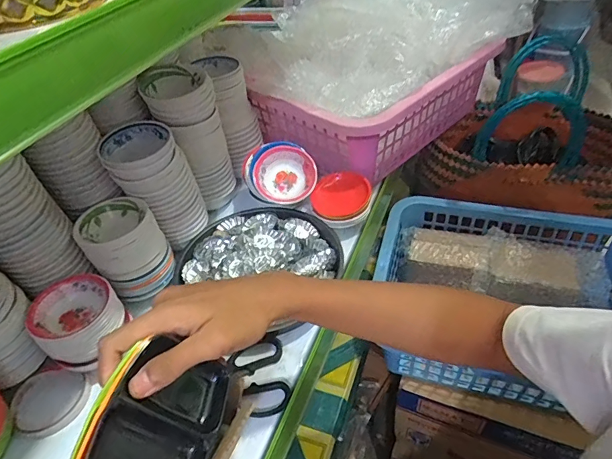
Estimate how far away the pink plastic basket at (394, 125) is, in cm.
74.5
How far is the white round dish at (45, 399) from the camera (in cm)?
47.3
